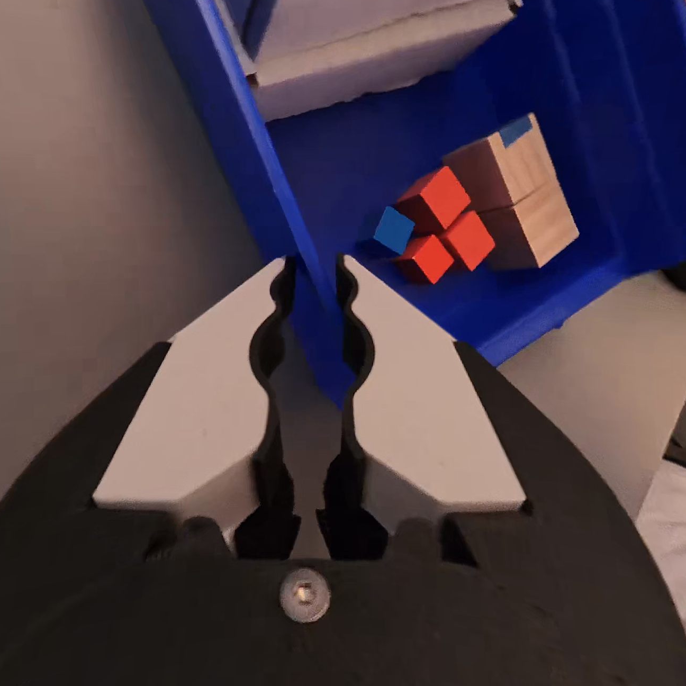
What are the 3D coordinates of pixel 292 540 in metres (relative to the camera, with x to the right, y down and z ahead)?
(-0.029, 0.104, 0.241)

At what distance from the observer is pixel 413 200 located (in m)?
0.218

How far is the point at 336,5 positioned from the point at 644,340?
0.353 meters

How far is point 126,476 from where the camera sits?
0.068 metres

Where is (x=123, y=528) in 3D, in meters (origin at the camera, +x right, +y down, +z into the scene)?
(-0.032, 0.026, 0.062)

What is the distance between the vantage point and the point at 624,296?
34.6 centimetres

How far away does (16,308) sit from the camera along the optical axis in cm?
17.2

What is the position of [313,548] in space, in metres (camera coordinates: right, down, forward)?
(-0.018, 0.111, 0.248)

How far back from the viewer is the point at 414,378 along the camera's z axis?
8.8 centimetres

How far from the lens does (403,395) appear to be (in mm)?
84

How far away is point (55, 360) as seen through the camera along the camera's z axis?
0.595 feet

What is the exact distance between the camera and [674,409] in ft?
1.264

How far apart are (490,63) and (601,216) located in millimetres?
110

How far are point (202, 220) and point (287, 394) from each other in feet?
0.328

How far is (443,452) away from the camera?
7.4 cm
